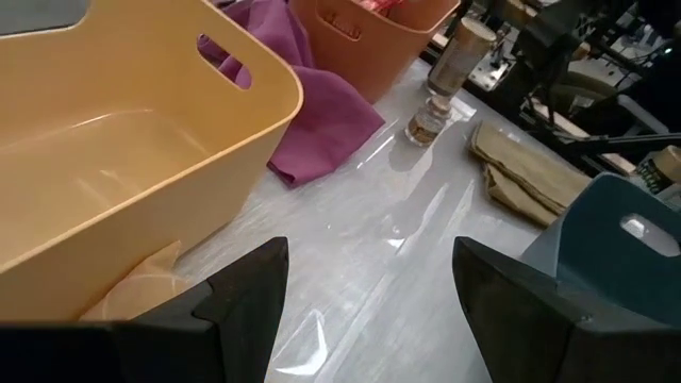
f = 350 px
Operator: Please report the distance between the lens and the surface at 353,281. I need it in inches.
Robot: Around 11.5 inches.
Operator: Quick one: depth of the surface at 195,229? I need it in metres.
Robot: Depth: 0.218 metres.
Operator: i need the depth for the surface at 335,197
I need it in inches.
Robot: 13.6 inches from the camera.
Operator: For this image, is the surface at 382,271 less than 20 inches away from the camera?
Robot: Yes
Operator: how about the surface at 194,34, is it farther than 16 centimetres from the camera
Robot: Yes
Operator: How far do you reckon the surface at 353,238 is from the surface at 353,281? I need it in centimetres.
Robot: About 4.3 centimetres, straight-line.
